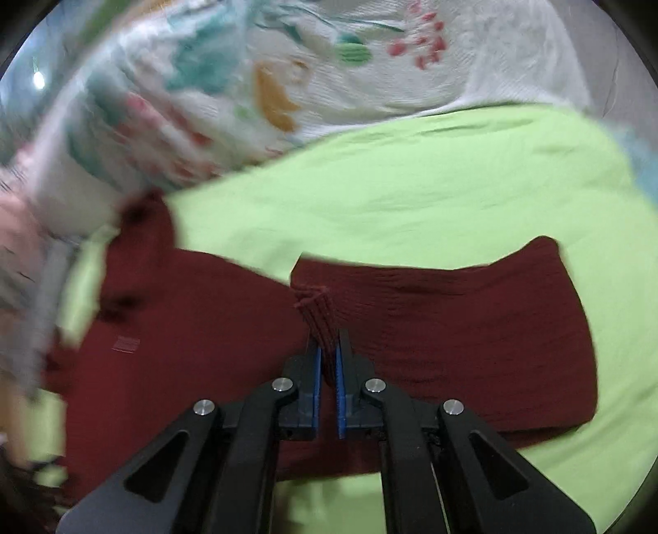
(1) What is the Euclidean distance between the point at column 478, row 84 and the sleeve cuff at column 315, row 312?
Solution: Straight line: 43.5 centimetres.
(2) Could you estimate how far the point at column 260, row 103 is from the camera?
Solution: Close to 32.0 centimetres.
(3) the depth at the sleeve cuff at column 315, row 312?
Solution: The sleeve cuff at column 315, row 312 sits about 12.9 centimetres away.
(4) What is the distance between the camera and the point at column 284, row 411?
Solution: It's about 7.1 centimetres away.
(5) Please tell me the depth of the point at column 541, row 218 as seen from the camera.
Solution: The point at column 541, row 218 sits about 16.9 centimetres away.
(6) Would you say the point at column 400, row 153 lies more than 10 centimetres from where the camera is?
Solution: yes
